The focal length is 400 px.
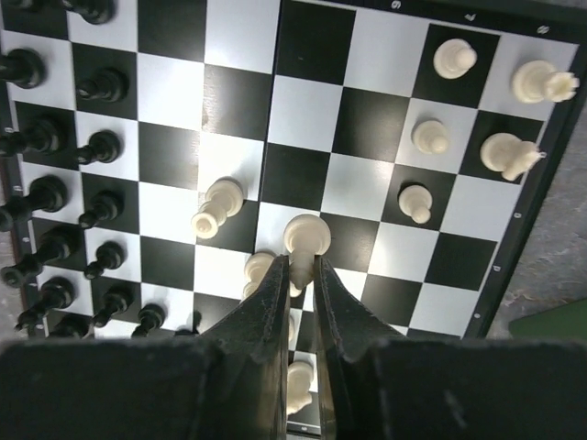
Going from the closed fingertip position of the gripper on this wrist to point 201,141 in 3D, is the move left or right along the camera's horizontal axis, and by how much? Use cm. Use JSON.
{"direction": "left", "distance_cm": 4.9}

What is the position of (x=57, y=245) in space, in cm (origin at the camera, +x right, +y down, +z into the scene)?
(-12.9, 1.4, 21.9)

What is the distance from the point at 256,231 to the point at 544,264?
16.7 cm

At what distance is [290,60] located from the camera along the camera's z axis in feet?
0.58

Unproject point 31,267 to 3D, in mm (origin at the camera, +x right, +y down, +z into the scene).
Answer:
(-132, 24, 202)

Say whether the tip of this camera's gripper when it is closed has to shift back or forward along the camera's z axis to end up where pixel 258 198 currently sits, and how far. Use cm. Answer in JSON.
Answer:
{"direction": "forward", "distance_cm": 5.7}

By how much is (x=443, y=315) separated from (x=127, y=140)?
0.640ft

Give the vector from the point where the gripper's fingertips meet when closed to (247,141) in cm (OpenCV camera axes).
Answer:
(-2.6, -5.6, 4.5)

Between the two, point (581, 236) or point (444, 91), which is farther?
point (581, 236)

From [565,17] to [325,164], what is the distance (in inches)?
4.69

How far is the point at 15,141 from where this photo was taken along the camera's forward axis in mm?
180

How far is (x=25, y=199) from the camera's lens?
195mm

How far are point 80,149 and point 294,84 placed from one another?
0.335 ft

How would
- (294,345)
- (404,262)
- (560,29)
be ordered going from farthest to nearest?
(294,345) > (404,262) > (560,29)

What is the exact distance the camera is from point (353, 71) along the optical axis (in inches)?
6.98

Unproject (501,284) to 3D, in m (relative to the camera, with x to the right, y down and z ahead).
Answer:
(0.114, 0.036, 0.212)

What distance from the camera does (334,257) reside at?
215mm

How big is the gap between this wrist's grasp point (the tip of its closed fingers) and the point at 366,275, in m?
0.08

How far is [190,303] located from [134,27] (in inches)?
5.85

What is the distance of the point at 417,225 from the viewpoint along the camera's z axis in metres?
0.20

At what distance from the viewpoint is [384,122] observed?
184mm

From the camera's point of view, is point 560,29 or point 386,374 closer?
point 386,374

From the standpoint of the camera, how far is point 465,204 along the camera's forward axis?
0.643ft

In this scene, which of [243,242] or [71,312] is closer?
[243,242]

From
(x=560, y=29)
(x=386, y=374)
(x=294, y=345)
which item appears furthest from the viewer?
(x=294, y=345)

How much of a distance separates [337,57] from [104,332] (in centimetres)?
21.6

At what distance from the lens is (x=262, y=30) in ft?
0.57
